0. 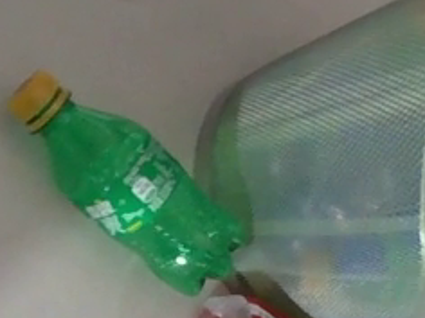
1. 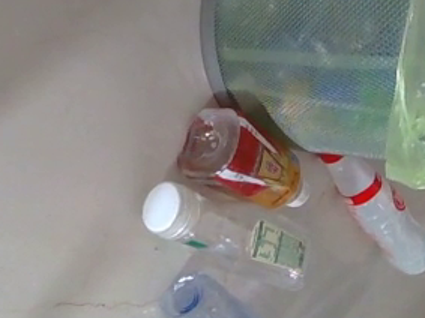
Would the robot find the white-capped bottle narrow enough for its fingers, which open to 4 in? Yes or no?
Yes

